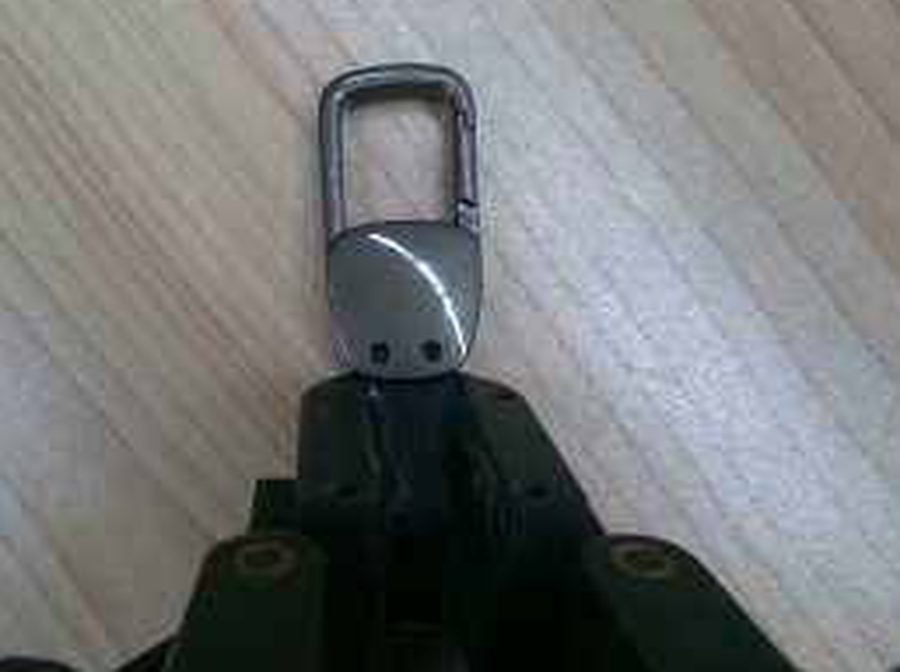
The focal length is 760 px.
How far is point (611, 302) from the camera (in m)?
0.108
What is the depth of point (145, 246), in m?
0.110
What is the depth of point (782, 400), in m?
0.109
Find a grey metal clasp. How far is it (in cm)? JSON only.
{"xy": [400, 264], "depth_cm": 8.4}
